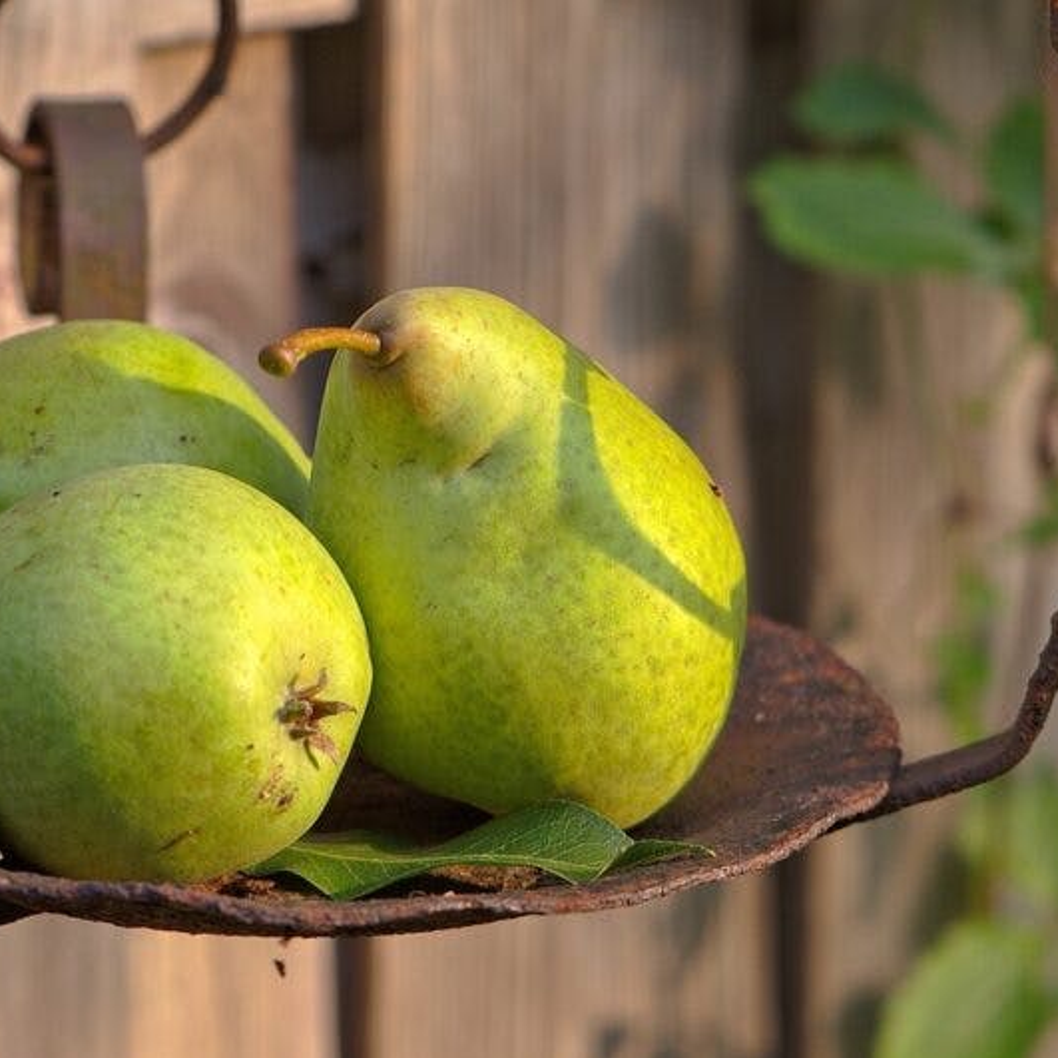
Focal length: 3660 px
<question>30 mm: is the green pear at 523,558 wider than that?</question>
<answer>yes</answer>
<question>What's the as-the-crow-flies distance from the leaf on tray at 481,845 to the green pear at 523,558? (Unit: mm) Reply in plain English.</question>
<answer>The segment joining the leaf on tray at 481,845 and the green pear at 523,558 has a length of 49 mm.</answer>
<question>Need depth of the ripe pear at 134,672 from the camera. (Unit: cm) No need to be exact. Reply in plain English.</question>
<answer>In camera coordinates, the ripe pear at 134,672 has a depth of 57 cm.</answer>
